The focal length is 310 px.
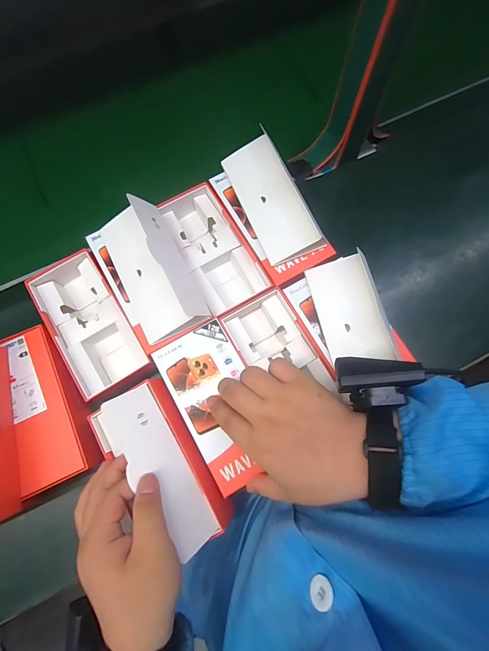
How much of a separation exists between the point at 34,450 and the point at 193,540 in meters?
0.202

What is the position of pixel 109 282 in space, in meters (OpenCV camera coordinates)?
(-0.169, -0.054, 0.387)

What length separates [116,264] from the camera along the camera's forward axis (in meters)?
0.384

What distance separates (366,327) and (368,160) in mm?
321

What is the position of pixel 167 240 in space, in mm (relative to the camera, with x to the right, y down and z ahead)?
(-96, -106, 386)

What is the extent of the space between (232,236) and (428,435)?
316 millimetres

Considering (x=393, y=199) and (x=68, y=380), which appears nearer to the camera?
(x=68, y=380)

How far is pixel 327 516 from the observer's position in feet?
0.857

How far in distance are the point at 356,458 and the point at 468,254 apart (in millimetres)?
390

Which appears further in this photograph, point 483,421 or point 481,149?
point 481,149

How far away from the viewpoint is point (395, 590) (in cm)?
18.5

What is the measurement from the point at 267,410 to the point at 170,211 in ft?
0.995

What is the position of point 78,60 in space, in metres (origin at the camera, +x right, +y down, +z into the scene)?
(-0.664, -1.064, 1.233)

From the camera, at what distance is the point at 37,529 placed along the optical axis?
0.375 metres

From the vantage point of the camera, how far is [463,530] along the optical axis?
0.613ft

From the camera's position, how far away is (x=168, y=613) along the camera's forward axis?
0.247 m

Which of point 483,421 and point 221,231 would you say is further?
point 221,231

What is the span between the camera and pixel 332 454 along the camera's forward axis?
0.814 ft

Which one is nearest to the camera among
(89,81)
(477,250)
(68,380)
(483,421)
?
(483,421)

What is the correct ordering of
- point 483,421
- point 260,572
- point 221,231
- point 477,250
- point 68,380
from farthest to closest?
point 477,250 → point 221,231 → point 68,380 → point 260,572 → point 483,421

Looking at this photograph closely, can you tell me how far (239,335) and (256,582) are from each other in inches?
9.60

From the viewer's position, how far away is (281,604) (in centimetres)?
23.9

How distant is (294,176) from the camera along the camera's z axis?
49.2 cm
